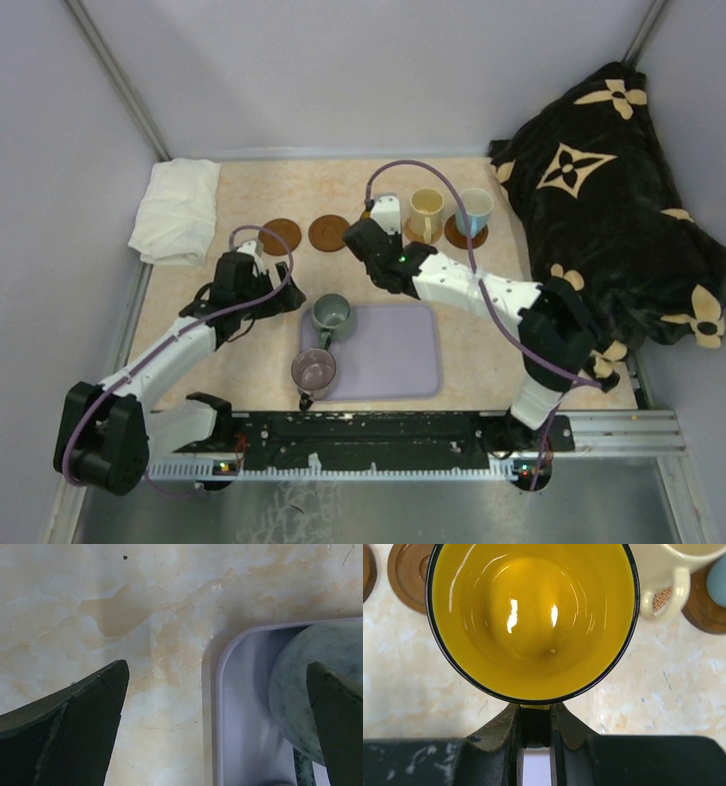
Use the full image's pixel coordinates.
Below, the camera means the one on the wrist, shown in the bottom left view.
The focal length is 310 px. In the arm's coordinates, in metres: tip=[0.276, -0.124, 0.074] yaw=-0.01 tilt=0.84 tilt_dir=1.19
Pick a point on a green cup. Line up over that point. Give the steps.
Green cup: pixel (346, 649)
Where the gripper would land: (184, 650)
Error right in the image ≈ 0.075 m
Error up in the image ≈ 0.006 m
Image right, in the arm's axes = (cos(yaw), sin(yaw)) = (cos(-0.01), sin(-0.01)) = (1.000, -0.010)
Image up, in the arm's axes = (-sin(yaw), cos(yaw)) = (0.010, 1.000)
Move = error right · image right + error up · image up = 0.075 · (1.000, -0.010) + 0.006 · (0.010, 1.000) = (0.075, 0.005) m
Target = tip + move = (0.276, -0.124) + (0.075, 0.005) = (0.351, -0.119) m
Length of the move = √(0.075² + 0.005²) = 0.075 m
Lined up already (within 0.02 m)? 0.075 ≥ 0.02, so no
